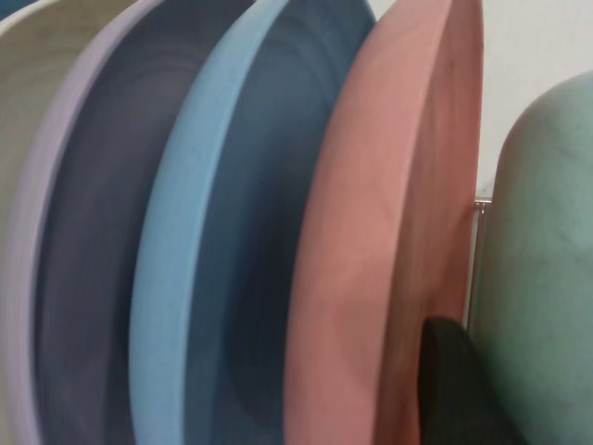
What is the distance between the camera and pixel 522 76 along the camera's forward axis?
0.966ft

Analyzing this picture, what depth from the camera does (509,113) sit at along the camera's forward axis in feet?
0.96

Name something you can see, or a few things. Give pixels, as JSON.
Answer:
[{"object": "pink plate", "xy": [390, 233]}, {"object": "green plate", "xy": [548, 279]}]

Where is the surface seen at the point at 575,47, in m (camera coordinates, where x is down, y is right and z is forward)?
(-0.092, 0.138, 0.289)

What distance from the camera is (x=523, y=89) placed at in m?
0.29

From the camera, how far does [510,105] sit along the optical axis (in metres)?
0.29

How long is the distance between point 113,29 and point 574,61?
0.23m

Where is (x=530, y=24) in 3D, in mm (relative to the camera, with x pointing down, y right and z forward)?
(-106, 117, 295)

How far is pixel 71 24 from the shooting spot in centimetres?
18.7

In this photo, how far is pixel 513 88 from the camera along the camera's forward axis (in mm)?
295

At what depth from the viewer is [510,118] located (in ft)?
0.96

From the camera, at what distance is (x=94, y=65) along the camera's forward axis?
0.483 ft

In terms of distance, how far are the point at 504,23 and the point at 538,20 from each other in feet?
0.06
